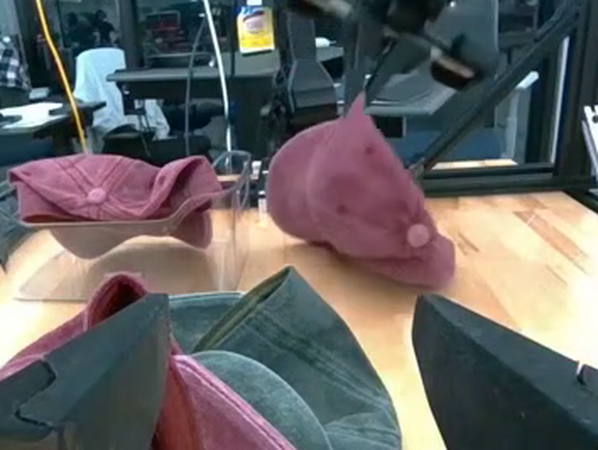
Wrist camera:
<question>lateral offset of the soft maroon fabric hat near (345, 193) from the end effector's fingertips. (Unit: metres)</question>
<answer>0.074 right</answer>
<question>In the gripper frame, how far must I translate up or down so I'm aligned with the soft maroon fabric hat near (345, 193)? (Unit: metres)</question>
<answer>0.084 down</answer>
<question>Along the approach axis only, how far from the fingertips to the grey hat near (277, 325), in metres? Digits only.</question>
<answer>0.216</answer>
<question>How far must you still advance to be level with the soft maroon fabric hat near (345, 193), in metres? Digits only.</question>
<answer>0.362</answer>
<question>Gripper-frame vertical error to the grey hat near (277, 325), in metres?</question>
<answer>0.129 down</answer>
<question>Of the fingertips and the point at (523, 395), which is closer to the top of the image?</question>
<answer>the fingertips</answer>
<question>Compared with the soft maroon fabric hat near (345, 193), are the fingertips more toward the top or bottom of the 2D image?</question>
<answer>bottom</answer>
